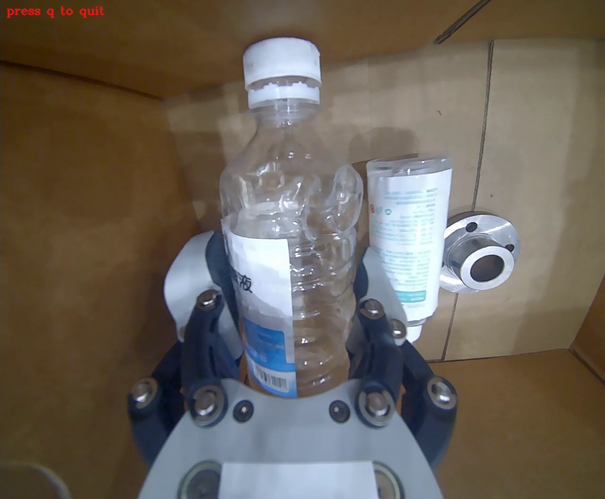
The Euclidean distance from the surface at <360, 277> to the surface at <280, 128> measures seven centimetres.
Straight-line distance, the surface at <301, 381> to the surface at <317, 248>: seven centimetres.
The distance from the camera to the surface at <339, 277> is ten centimetres.
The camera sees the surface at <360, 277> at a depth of eleven centimetres.
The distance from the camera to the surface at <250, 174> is nine centimetres.
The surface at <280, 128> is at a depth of nine centimetres.
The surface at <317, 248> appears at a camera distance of nine centimetres.
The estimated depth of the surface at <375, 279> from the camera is ten centimetres.
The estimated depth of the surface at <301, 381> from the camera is eleven centimetres.
